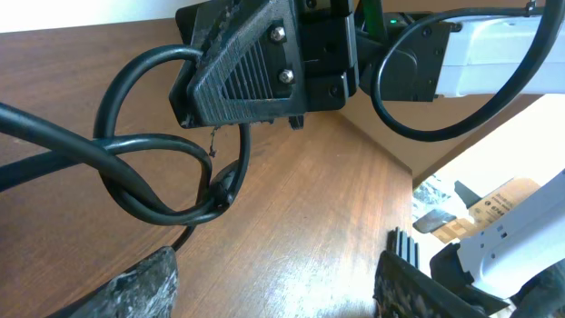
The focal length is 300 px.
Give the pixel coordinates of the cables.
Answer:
(113, 155)

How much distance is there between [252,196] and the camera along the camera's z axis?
19.52 inches

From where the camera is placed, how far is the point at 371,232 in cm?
60.0

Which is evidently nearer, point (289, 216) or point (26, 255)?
point (26, 255)

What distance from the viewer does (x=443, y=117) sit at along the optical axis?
83.4cm

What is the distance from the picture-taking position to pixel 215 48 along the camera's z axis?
0.12 m

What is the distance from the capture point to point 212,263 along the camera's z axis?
38.2 cm

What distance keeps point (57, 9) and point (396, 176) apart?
84.2 cm

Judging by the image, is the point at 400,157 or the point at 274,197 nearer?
the point at 274,197

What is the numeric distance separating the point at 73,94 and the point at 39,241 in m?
0.24

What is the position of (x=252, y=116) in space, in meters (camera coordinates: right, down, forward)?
(-0.014, -0.020, 0.138)

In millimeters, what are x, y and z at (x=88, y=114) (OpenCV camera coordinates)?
(-290, -67, 438)

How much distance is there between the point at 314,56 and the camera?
0.17 meters

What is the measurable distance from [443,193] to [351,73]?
2.23 m

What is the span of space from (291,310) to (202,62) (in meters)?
0.37

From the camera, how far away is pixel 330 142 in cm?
76.7

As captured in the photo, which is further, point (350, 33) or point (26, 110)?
point (26, 110)

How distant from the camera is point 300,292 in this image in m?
0.42
